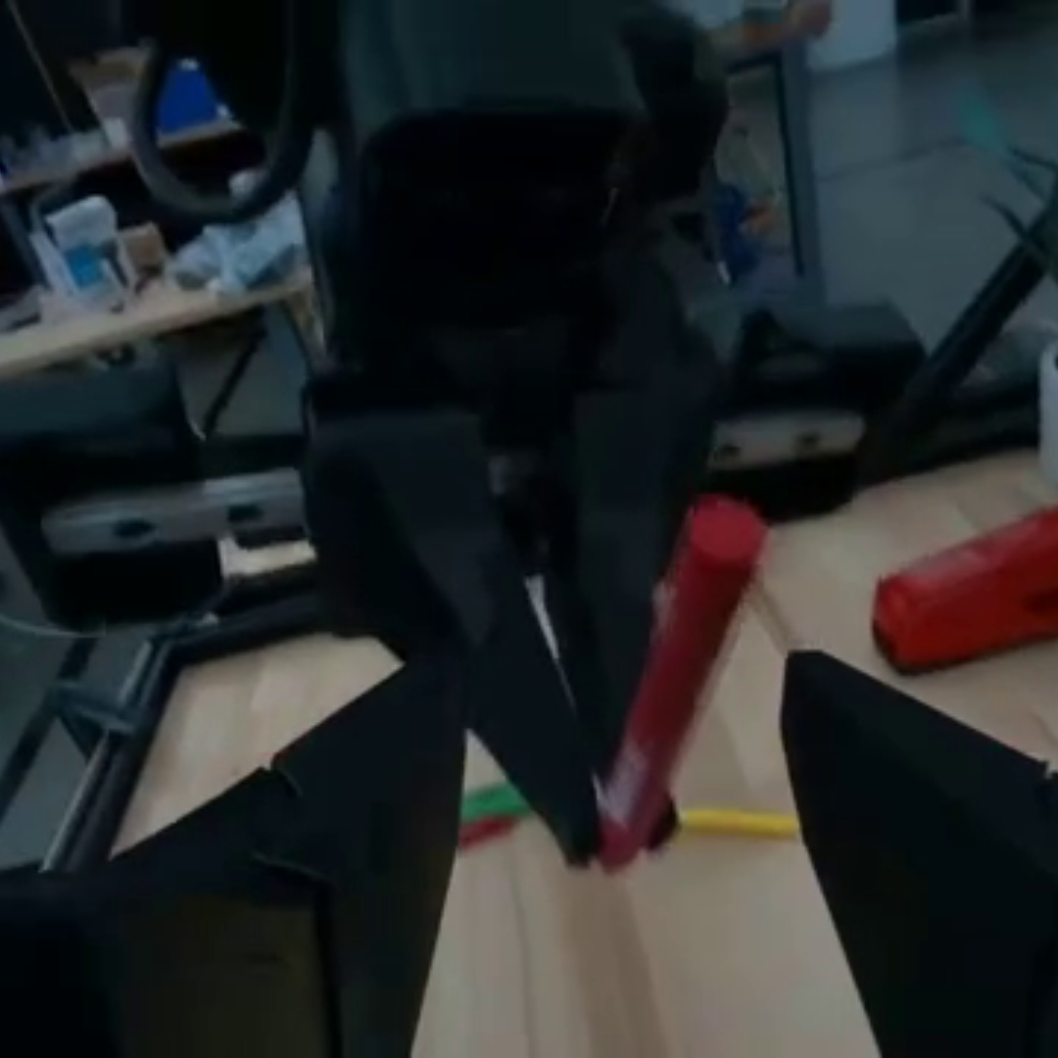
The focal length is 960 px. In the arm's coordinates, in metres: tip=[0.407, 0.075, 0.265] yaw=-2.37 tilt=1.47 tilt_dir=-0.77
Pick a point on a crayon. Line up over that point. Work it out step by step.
Crayon: at (662, 674)
Where the gripper would land: (646, 703)
Offset right in the image ≈ 0.003 m
Offset up in the image ≈ -0.001 m
Image right, in the arm's axes = (cos(yaw), sin(yaw)) = (cos(-2.37), sin(-2.37)) = (-0.717, -0.697)
Image up, in the arm's axes = (-sin(yaw), cos(yaw)) = (0.697, -0.717)
Move = offset right × image right + offset up × image up = 0.003 × (-0.717, -0.697) + (-0.001) × (0.697, -0.717) = (-0.003, -0.001) m
Goal = tip + move = (0.407, 0.075) + (-0.003, -0.001) = (0.404, 0.074) m
Length of the move = √((-0.003)² + (-0.001)²) = 0.003 m
Lined up before the move (within 0.02 m)? 0.003 < 0.02, so yes
